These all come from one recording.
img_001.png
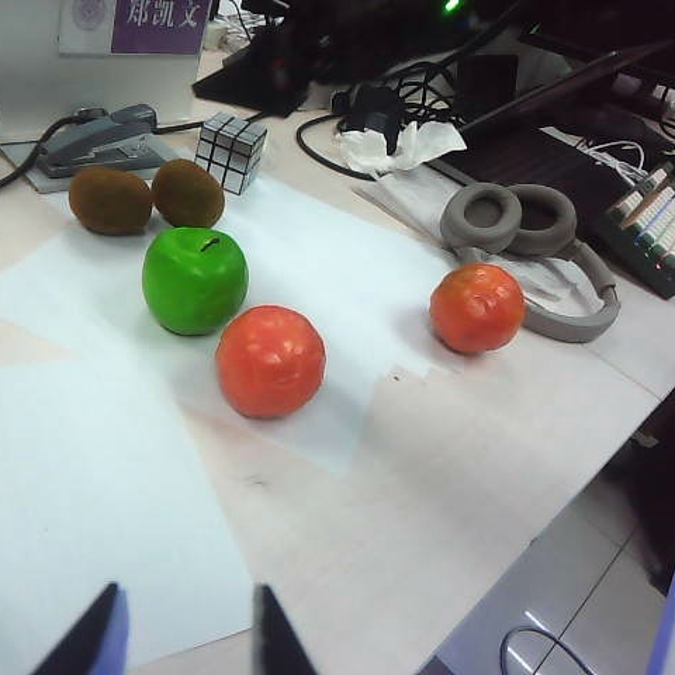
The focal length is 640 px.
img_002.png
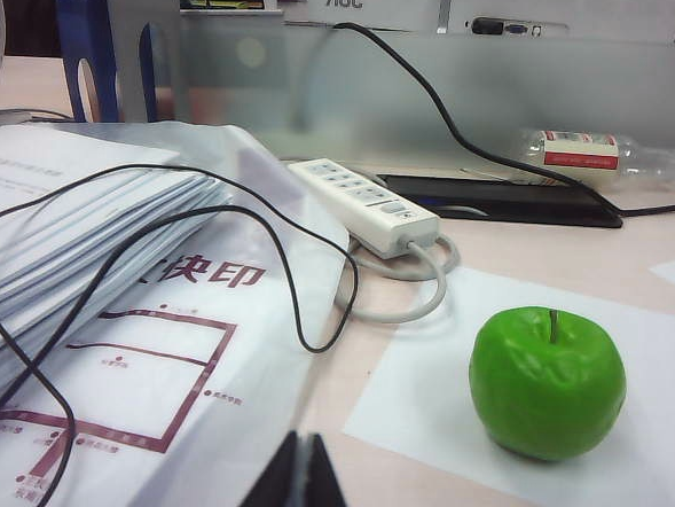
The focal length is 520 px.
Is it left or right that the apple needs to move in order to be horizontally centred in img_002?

left

